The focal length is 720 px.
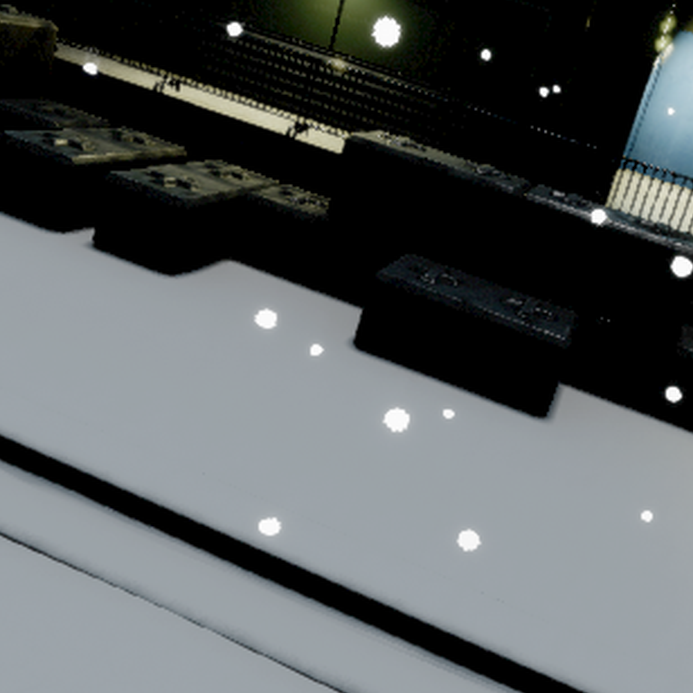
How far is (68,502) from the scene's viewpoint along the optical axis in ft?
16.1

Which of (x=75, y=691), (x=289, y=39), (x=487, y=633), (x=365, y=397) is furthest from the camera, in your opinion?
(x=289, y=39)

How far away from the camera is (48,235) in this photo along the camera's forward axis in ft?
26.6

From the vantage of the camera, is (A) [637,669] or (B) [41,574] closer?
(A) [637,669]

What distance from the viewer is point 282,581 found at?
4587 millimetres

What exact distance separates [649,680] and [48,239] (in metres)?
6.77

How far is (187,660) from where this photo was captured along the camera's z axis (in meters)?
4.17

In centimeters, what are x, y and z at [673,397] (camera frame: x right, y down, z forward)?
(297, 46, 620)

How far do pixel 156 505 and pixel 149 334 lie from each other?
2165 mm

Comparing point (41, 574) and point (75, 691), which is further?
point (41, 574)

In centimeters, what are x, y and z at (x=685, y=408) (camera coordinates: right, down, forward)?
(348, 64, 703)

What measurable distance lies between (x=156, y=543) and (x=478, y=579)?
1904 millimetres

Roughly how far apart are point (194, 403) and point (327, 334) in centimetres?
191

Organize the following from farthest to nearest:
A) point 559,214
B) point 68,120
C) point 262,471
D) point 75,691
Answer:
1. point 68,120
2. point 559,214
3. point 262,471
4. point 75,691

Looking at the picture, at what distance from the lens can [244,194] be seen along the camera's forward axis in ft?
27.6

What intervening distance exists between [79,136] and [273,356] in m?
3.85

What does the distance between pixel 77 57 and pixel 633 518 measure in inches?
364

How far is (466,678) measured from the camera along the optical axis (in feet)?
13.8

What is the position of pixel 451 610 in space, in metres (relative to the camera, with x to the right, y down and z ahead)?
(0.64, 1.45, 4.32)

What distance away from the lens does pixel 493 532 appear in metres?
5.04

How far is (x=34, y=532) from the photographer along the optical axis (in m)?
4.68

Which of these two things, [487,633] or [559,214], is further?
[559,214]

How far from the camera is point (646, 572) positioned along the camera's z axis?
4948 mm
